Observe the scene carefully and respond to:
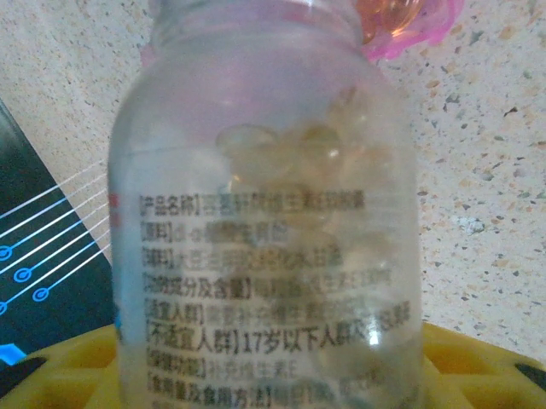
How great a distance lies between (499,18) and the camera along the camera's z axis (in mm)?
81

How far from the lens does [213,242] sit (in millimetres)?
47

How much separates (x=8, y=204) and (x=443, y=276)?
16.65 inches

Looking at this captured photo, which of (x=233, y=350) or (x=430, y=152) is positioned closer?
(x=233, y=350)

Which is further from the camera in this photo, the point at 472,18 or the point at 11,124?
the point at 11,124

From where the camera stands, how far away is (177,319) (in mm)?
47

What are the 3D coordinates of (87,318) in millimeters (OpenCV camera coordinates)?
(-264, 163, 469)

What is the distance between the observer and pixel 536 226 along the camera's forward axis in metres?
0.105

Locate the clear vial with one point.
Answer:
(264, 213)

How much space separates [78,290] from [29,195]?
5.83 inches

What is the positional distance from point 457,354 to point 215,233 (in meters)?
0.059

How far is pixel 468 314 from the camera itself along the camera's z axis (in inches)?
5.64

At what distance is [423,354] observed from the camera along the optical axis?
66 mm

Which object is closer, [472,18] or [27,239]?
[472,18]

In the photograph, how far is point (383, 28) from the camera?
0.311 ft

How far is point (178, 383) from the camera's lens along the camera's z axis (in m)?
0.047

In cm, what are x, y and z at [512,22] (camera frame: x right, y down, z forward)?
(5.8, -4.4, 8.0)
